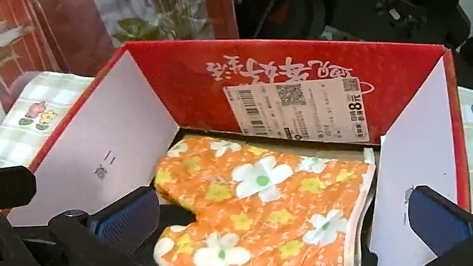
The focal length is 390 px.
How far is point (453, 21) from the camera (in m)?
0.90
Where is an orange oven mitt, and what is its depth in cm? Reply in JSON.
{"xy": [261, 197], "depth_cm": 32.2}
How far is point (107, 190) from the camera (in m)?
0.32
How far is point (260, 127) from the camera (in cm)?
38.8
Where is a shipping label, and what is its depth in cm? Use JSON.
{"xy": [302, 112], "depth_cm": 36.0}
